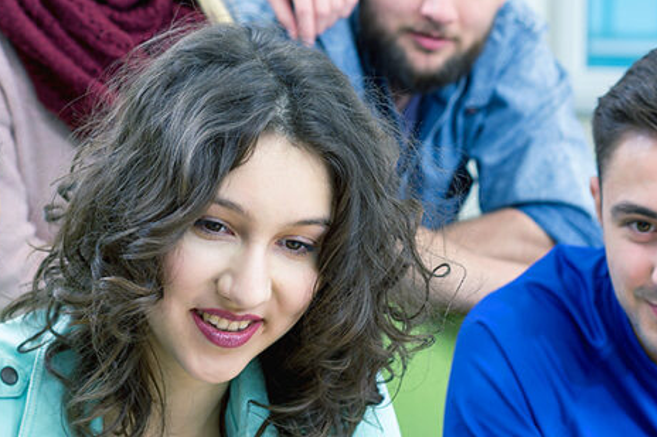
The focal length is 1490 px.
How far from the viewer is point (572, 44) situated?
503 cm

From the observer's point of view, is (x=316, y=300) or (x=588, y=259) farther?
(x=588, y=259)

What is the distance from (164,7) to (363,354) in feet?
2.61

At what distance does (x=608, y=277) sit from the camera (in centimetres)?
185

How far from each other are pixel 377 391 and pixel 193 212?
320 millimetres

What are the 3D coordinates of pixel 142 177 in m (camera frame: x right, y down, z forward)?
(-0.19, -0.04, 1.49)

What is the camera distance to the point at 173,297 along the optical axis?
148 cm

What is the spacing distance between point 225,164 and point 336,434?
12.7 inches

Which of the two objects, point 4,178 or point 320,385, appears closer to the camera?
point 320,385

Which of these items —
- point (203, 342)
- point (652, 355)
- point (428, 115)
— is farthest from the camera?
point (428, 115)

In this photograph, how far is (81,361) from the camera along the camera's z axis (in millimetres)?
1521

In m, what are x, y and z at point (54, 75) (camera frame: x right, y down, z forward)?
(-0.39, -0.20, 2.08)

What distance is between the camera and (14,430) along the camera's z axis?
1468 mm

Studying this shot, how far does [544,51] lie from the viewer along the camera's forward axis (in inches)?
95.6

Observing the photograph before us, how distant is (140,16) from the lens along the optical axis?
2156 mm

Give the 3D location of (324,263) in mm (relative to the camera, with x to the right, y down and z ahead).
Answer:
(-4, 46, 1530)

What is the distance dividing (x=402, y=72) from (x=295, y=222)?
800 mm

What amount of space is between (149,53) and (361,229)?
71cm

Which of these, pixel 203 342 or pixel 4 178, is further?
pixel 4 178

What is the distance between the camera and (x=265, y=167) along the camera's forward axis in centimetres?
149

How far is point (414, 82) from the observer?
224 centimetres

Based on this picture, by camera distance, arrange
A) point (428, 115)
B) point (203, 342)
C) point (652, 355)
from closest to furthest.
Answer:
point (203, 342) → point (652, 355) → point (428, 115)

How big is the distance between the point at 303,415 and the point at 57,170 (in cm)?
68
